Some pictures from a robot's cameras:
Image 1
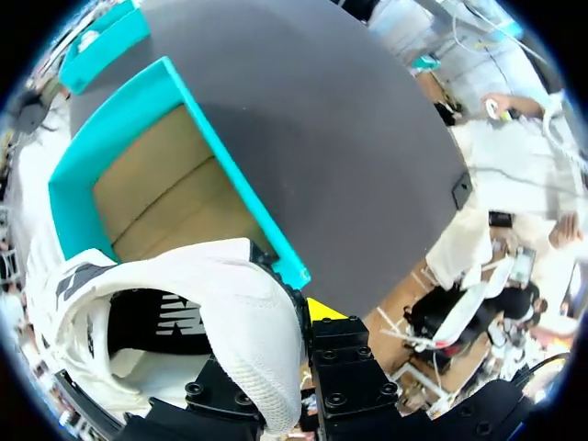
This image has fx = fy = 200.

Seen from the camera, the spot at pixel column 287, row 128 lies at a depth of 33.0 cm.
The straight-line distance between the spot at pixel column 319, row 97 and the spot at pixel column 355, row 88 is 10.9 cm.
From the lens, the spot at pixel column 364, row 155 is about 36.4 cm away.
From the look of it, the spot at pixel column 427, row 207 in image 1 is 40.8 cm from the camera.
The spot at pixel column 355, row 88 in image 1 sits 35.7 cm from the camera.
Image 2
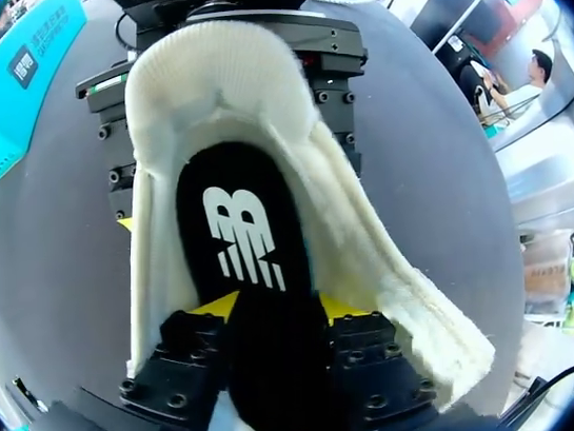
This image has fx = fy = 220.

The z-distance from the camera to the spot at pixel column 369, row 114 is 18.8 cm.
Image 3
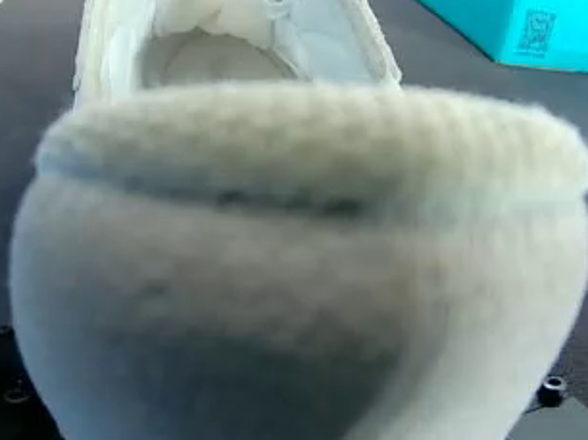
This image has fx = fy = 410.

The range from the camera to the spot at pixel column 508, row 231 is 4.4 cm.
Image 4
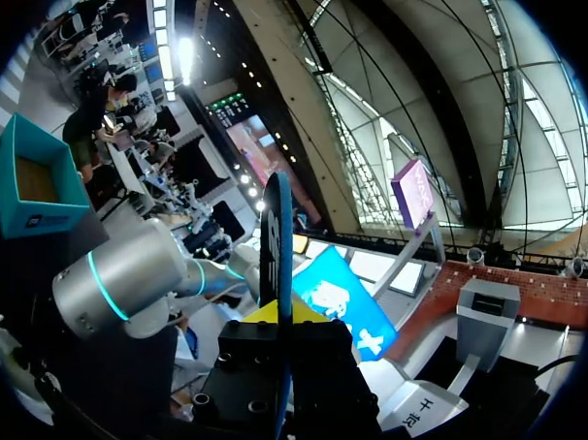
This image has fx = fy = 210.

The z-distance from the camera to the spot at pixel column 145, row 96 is 365.8 cm.
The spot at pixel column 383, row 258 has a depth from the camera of 332.1 cm.
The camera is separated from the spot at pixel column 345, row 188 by 616.4 cm.
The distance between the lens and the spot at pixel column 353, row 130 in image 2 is 9.8 cm.
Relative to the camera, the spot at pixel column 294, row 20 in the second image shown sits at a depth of 6.1 cm.
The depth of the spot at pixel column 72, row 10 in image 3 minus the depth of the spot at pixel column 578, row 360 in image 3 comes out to 26.5 cm.
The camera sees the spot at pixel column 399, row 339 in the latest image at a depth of 181.6 cm.
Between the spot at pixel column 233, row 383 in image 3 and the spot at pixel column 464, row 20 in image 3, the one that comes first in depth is the spot at pixel column 233, row 383 in image 3.
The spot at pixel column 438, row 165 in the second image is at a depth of 19.3 cm.
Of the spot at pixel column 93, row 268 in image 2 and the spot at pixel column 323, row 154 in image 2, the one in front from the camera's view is the spot at pixel column 323, row 154 in image 2.
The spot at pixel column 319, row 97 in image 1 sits 34.0 cm from the camera.
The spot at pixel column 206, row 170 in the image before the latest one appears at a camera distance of 4.2 cm.
